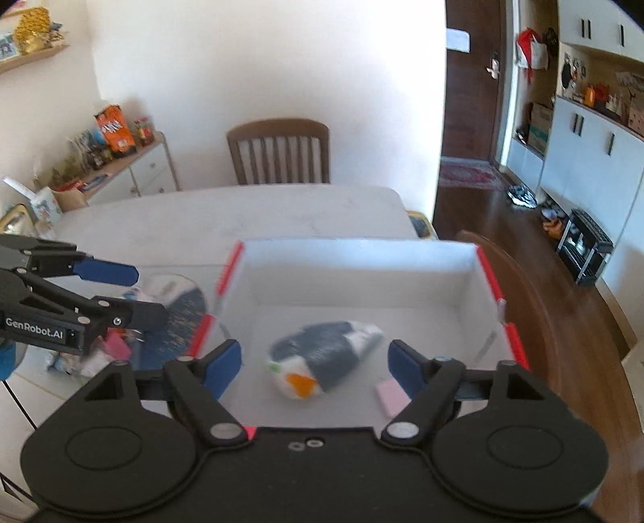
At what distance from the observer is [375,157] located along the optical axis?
1255 mm

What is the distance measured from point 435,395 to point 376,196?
59.6 centimetres

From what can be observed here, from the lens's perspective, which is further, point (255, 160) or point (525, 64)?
point (525, 64)

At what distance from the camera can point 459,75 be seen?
210.0 cm

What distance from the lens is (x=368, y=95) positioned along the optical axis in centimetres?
106.8

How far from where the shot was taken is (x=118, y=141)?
1040 mm

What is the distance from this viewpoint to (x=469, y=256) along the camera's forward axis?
317 millimetres

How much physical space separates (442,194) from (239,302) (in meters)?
2.271

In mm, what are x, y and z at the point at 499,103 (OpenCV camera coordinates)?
(1794, -1677, 2174)

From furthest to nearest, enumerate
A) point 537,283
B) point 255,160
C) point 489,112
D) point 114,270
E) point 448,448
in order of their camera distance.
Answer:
point 489,112 > point 537,283 > point 255,160 > point 114,270 > point 448,448

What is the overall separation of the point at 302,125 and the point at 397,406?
110.7 cm

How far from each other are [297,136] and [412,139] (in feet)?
1.648

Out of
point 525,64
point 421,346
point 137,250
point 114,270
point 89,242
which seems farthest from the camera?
point 525,64

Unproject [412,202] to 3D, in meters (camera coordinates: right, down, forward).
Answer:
(0.470, -0.353, 1.385)

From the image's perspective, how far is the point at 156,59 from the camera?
952mm

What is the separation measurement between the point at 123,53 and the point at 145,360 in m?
1.466

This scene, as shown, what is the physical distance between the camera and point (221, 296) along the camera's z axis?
287mm

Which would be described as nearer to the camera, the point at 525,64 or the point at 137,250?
the point at 137,250

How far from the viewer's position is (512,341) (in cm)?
21.4

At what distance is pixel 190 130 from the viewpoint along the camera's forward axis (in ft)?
3.986

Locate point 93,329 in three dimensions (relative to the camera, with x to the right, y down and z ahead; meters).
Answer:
(-0.127, 0.031, 0.135)

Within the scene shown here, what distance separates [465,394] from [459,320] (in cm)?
30.6

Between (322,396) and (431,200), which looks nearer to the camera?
(322,396)
